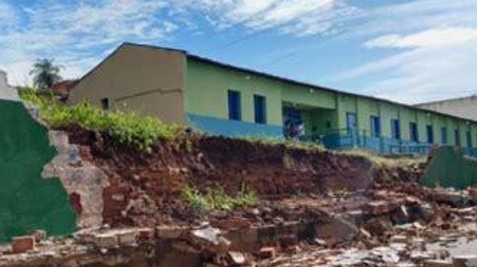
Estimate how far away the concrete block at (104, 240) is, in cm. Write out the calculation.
Edges: (92, 241), (118, 239)
Physical span ≈ 32.7 cm
Span in pixels = √((118 − 92)² + (241 − 239)²) = 26 px
Focal length ≈ 530 px
Distance = focal length × physical span / span in pixels = 530 × 32.7 / 26 = 666.6 cm
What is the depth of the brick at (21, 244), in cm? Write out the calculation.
Edges: (10, 244), (35, 244)
Physical span ≈ 29.8 cm
Span in pixels = 35 − 10 = 25 px
Distance = focal length × physical span / span in pixels = 530 × 29.8 / 25 = 631.8 cm
